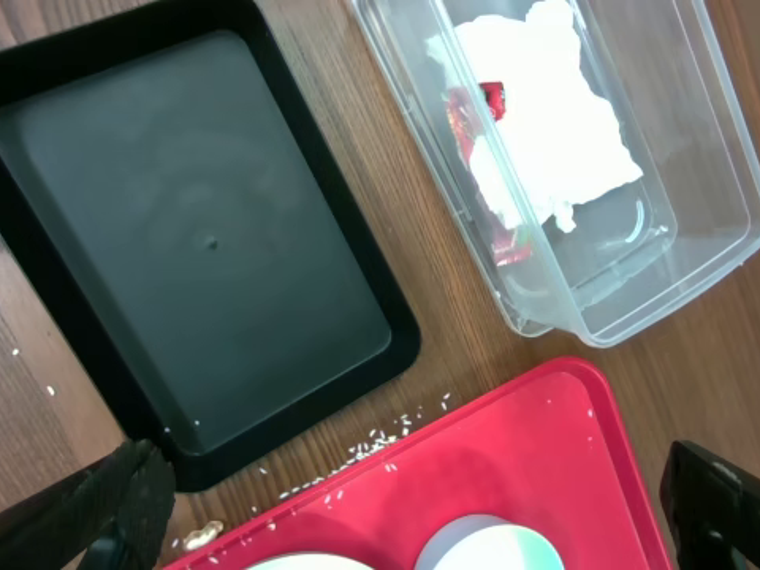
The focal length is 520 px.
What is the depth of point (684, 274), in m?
0.363
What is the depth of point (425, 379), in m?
0.396
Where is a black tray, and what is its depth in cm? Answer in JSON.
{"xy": [129, 133], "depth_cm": 32.8}
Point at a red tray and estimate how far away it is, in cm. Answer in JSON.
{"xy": [523, 458], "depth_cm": 42.1}
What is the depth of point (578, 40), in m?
0.416
